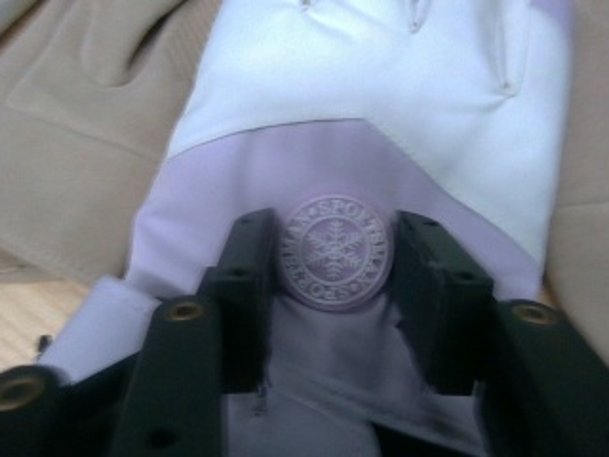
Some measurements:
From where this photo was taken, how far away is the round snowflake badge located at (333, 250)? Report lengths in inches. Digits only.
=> 3.9
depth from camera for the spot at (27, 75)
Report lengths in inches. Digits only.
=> 5.9
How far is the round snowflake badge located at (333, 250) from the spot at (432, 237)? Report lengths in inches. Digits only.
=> 0.9
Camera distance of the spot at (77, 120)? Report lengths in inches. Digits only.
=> 5.4
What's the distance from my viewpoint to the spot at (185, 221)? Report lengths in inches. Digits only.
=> 3.9
